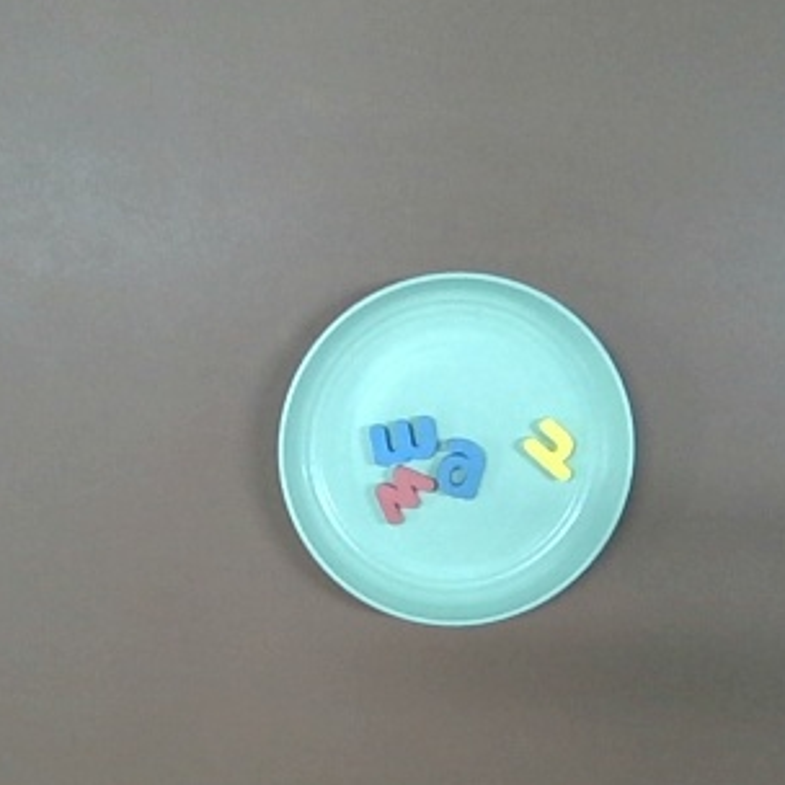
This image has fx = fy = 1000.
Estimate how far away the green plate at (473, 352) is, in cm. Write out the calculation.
True size: about 19.8 cm
Edge pixels: (280, 449), (633, 449)
Apparent size = 633 - 280 = 353 px
Depth = focal length * true size / apparent size = 1000 * 19.8 / 353 = 56.1 cm
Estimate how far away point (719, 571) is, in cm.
59.9
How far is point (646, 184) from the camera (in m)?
0.56
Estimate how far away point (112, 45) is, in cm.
54.9
